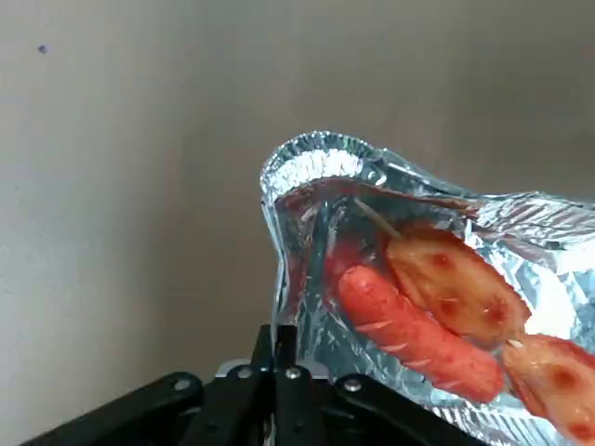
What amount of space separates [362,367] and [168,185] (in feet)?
0.418

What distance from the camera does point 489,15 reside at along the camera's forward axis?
6.49 inches

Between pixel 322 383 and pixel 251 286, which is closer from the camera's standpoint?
pixel 322 383

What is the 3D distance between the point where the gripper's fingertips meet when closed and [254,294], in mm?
36

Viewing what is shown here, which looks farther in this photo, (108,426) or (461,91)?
(461,91)

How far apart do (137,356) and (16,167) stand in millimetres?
108

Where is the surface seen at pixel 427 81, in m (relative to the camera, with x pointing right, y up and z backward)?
(0.060, 0.069, -0.169)

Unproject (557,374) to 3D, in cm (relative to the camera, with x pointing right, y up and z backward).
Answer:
(11.2, -6.4, -15.6)

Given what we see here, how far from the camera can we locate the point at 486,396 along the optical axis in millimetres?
160

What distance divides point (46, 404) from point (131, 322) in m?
0.066

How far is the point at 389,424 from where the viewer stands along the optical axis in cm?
8.7

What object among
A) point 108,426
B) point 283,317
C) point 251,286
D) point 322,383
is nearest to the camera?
point 108,426

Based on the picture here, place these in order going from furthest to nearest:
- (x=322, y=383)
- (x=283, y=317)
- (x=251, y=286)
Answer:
(x=251, y=286), (x=283, y=317), (x=322, y=383)

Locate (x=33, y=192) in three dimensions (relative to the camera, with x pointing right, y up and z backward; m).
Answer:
(-0.125, 0.017, -0.169)

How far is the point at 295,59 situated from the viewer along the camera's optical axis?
0.164 meters

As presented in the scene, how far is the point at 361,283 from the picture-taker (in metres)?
0.162

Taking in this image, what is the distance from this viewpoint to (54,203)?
17.0cm

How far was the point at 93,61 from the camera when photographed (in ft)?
0.523

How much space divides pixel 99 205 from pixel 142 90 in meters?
0.058

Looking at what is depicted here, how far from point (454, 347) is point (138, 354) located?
6.16 inches

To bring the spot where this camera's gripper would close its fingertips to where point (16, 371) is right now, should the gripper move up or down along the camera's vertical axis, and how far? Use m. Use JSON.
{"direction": "down", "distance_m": 0.023}

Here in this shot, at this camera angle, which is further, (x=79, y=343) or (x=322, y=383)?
(x=79, y=343)

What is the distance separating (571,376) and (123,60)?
0.788 feet

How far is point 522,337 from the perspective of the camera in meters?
0.163

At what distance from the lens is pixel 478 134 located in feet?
0.573

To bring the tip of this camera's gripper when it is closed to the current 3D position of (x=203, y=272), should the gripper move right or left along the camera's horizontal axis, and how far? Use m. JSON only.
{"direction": "left", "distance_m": 0.040}

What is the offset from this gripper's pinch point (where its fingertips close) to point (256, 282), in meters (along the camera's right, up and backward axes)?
(-0.013, 0.023, -0.027)
